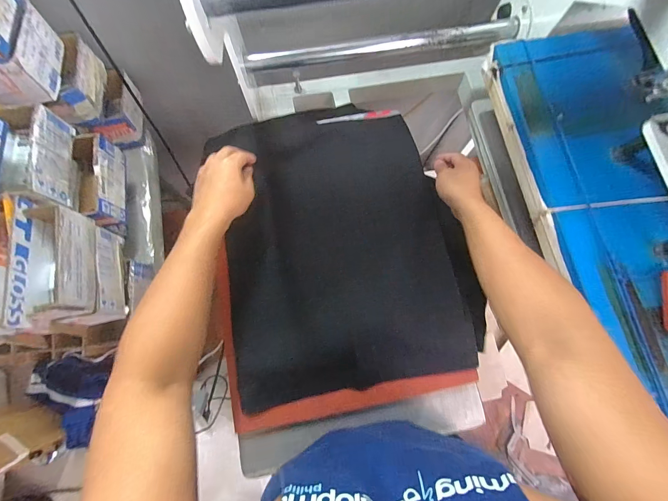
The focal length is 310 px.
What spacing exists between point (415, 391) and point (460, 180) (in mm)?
348

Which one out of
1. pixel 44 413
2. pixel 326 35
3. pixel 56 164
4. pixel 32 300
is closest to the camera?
pixel 32 300

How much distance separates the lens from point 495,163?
613 mm

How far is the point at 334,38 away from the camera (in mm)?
784

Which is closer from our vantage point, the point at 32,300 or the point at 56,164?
the point at 32,300

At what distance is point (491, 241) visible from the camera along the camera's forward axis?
41.0 cm

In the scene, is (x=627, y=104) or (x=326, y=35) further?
(x=326, y=35)

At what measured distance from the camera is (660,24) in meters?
0.39

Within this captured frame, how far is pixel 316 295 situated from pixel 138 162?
546 mm

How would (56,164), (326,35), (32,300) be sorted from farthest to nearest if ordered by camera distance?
1. (326,35)
2. (56,164)
3. (32,300)

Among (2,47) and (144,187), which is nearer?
(2,47)

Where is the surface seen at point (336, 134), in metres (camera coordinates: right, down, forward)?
(0.005, -0.216, 0.572)

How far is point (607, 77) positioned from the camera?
48.9cm

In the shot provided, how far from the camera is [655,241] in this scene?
0.43 meters

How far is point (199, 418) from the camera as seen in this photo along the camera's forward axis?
719mm

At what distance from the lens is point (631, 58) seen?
47.9cm

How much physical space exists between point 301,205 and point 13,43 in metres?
0.52

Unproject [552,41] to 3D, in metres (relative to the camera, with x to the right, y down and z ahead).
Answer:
(0.360, -0.345, 0.507)

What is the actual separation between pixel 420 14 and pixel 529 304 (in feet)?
2.49

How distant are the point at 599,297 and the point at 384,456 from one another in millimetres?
357

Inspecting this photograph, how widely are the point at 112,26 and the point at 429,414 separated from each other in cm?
95.5

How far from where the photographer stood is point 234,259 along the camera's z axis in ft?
1.74

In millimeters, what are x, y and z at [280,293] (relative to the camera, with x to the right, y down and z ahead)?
(-92, 74, 528)
